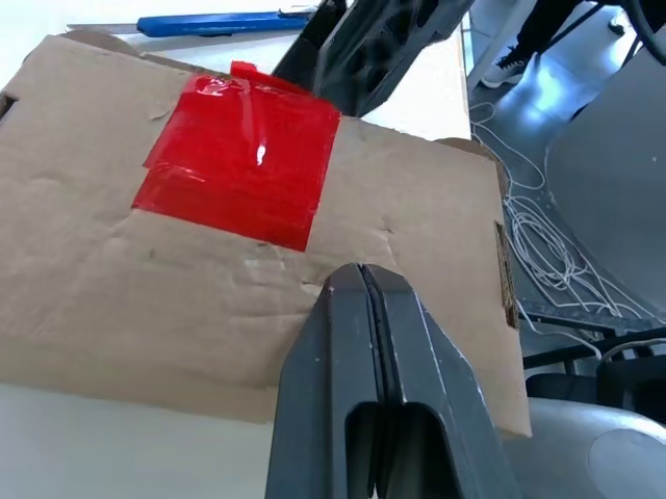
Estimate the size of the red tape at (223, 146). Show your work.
True size ≈ 4.5 cm
Edges: (163, 131), (325, 173)
Apparent size = √((325 − 163)² + (173 − 131)²) = 167 px
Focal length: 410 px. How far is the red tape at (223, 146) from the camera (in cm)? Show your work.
Depth = focal length × true size ÷ apparent size = 410 × 4.5 ÷ 167 = 11.0 cm
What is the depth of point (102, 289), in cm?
9.1
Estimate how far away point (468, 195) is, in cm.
13.4
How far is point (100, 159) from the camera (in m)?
0.109
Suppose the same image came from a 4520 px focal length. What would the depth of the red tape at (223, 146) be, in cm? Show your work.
Depth = focal length × true size ÷ apparent size = 4520 × 4.5 ÷ 167 = 121.8 cm
